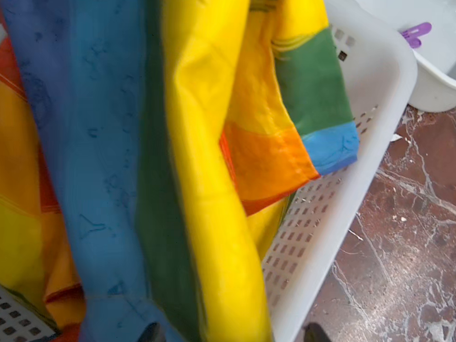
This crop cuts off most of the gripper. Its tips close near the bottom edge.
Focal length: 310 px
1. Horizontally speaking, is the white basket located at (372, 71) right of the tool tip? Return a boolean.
true
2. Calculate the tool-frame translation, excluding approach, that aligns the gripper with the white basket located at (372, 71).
right 0.106 m, up 0.039 m
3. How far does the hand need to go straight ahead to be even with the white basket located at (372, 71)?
0.189 m
